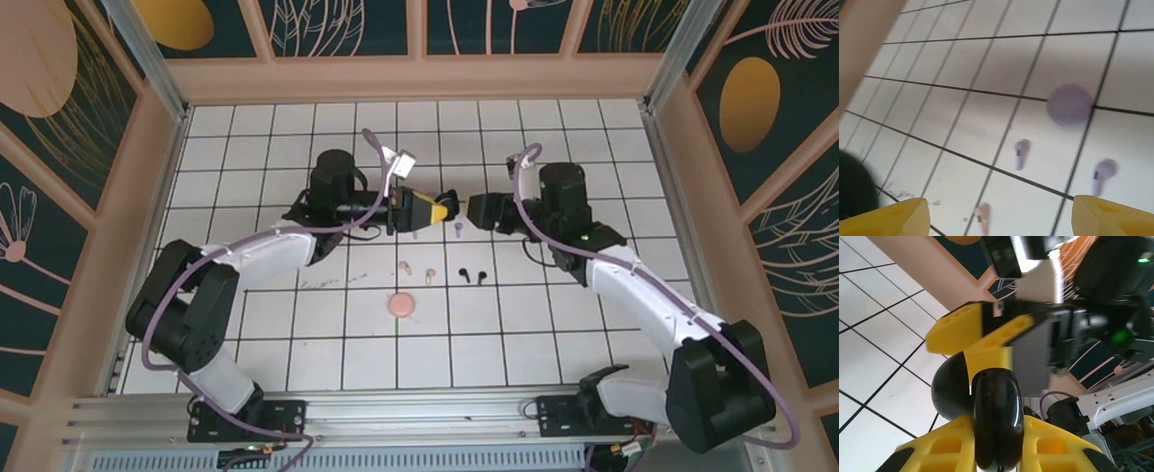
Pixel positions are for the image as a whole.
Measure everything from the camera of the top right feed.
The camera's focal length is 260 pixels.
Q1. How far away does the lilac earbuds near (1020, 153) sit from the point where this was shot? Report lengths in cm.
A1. about 30.3 cm

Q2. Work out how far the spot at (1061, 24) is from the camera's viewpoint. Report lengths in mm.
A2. about 360 mm

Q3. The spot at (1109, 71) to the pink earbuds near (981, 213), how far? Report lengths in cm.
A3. about 21.7 cm

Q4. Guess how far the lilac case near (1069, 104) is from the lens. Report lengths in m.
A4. about 0.279 m

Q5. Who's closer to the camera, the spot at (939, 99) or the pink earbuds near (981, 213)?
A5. the pink earbuds near (981, 213)

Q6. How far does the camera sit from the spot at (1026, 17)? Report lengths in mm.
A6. about 407 mm

